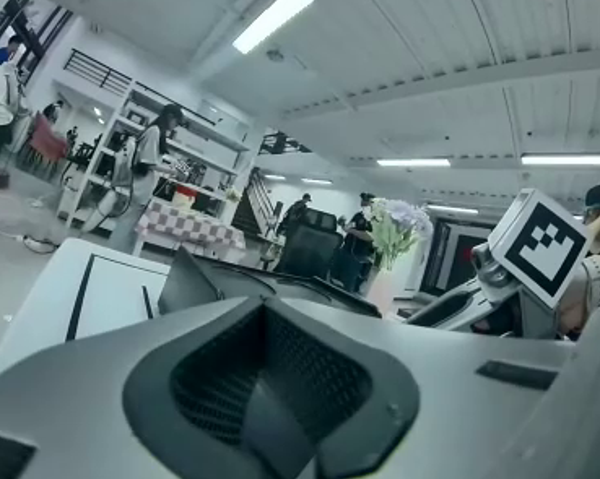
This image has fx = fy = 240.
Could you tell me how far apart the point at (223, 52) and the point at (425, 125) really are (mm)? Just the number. 3110
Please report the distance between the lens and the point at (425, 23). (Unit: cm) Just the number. 150.5
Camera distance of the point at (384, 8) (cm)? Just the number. 147.2
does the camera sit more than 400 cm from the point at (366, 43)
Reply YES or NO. NO
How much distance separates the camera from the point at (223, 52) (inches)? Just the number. 100.9
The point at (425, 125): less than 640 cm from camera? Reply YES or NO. YES
